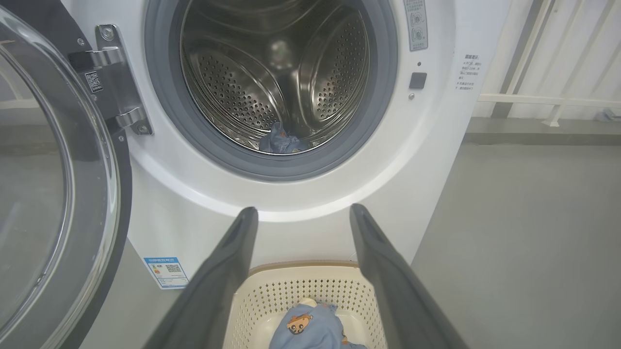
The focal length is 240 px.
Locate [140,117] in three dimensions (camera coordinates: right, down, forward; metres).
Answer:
(-0.224, -0.070, 0.306)

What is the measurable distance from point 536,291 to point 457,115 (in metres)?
0.501

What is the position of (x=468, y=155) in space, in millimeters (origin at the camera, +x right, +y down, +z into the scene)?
(709, -68, 1058)

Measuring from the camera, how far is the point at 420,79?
321mm

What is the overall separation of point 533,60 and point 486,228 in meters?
1.015

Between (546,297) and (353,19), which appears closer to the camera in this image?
(353,19)

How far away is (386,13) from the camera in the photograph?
0.905 ft

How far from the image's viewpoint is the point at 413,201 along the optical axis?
41.8 cm

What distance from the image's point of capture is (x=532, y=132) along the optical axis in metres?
1.172

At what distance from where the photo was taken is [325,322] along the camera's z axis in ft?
1.321

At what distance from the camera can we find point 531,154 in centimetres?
108.4

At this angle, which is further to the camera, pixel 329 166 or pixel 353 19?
pixel 329 166

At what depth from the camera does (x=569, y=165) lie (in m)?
1.007

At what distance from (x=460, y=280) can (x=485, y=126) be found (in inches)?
40.40

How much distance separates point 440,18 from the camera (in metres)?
0.279

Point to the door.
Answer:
(58,194)

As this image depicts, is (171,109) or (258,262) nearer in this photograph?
(171,109)

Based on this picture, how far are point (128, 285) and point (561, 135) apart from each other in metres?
1.855
